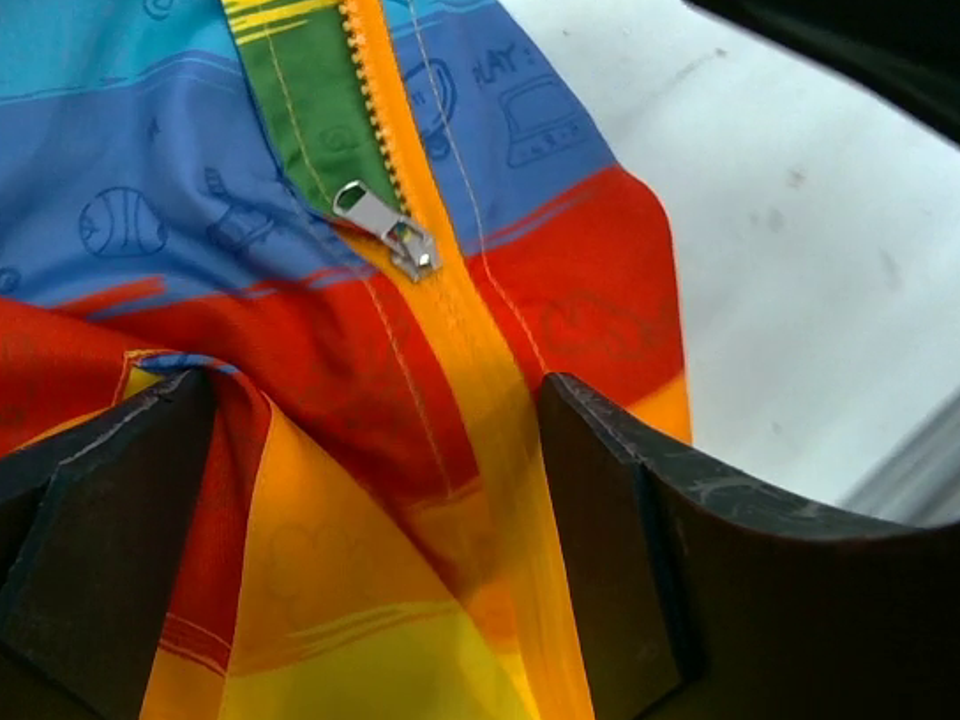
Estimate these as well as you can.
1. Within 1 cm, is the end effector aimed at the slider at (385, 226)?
no
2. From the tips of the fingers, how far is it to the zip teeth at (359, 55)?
7.0 cm
